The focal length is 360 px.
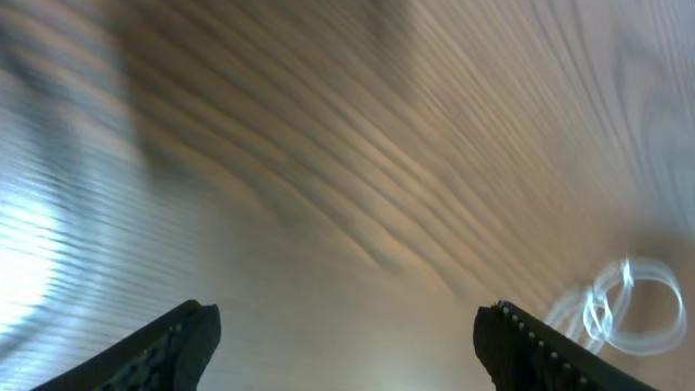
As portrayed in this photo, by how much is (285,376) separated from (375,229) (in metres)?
0.11

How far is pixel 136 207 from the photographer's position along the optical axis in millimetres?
152

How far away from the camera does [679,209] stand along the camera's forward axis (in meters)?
0.48

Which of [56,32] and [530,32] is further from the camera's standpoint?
[530,32]

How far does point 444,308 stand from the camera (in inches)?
11.00

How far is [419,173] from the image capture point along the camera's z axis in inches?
8.88

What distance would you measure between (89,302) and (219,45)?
0.407 ft

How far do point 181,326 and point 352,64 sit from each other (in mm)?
146

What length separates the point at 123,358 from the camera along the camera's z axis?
64 millimetres

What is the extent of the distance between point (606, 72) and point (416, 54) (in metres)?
0.21

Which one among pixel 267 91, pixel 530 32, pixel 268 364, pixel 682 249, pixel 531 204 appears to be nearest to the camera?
pixel 267 91

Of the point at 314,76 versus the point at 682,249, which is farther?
the point at 682,249

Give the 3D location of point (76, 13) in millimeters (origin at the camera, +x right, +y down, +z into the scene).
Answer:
(-96, -64, 125)

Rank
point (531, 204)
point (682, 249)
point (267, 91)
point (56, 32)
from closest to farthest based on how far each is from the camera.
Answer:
point (56, 32) → point (267, 91) → point (531, 204) → point (682, 249)

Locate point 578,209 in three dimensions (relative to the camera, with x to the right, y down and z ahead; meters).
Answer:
(0.224, 0.014, 0.341)

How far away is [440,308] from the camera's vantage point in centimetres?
27.7

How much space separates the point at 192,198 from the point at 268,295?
69mm

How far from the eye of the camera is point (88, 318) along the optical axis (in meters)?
0.15

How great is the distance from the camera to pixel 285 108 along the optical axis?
17.1 cm

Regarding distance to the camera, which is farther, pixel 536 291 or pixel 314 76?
pixel 536 291

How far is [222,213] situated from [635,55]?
14.62 inches

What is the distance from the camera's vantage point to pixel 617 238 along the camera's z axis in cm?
40.6

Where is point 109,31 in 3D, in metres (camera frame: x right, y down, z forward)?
(-0.088, -0.061, 0.131)
